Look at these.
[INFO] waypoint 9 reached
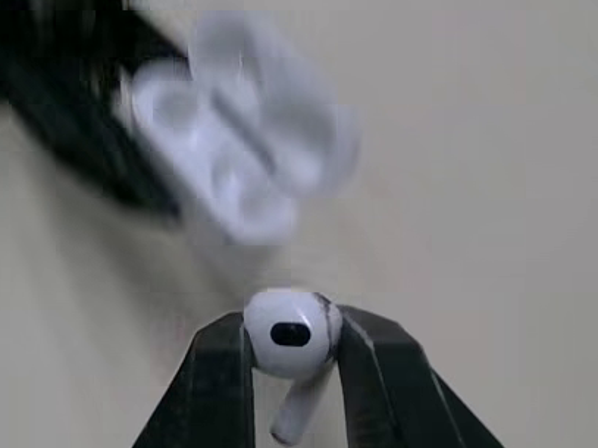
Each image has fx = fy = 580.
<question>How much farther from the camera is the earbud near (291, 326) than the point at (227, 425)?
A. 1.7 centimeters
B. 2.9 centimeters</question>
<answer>B</answer>
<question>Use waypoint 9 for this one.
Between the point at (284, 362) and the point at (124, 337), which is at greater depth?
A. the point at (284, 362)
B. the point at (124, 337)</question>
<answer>B</answer>
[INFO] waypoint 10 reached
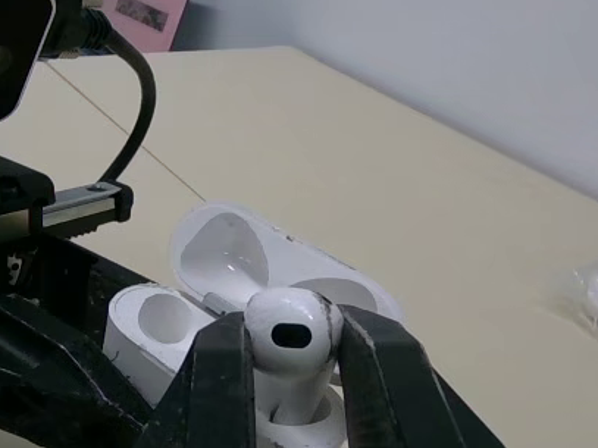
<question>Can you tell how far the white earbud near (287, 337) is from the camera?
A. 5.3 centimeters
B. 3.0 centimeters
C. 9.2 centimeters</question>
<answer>C</answer>
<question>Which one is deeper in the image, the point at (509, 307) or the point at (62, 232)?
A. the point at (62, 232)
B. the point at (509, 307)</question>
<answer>B</answer>
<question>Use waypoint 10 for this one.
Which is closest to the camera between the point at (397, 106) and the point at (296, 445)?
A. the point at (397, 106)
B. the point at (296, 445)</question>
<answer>B</answer>
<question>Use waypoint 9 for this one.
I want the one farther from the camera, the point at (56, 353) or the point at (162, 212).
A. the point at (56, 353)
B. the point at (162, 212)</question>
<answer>A</answer>
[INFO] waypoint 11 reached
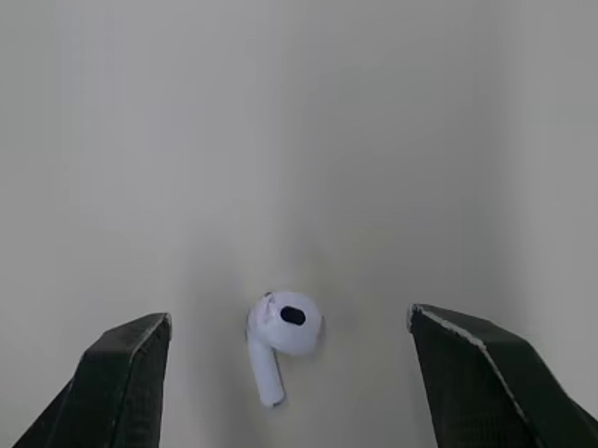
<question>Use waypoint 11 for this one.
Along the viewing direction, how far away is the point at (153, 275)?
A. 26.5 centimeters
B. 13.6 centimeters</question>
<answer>B</answer>
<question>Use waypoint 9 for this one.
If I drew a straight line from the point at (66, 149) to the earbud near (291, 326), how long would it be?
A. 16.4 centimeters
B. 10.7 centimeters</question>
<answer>B</answer>
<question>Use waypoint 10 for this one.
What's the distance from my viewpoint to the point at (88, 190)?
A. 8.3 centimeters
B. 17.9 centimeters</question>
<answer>B</answer>
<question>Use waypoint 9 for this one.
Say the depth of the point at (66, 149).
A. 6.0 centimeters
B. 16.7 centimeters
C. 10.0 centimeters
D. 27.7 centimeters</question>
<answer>B</answer>
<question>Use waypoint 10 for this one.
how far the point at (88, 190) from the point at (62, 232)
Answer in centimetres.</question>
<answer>2.2 centimeters</answer>
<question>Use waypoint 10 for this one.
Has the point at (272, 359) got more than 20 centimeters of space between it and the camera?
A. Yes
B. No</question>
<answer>B</answer>
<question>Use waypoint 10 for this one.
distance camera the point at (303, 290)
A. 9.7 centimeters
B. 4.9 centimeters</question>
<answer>A</answer>
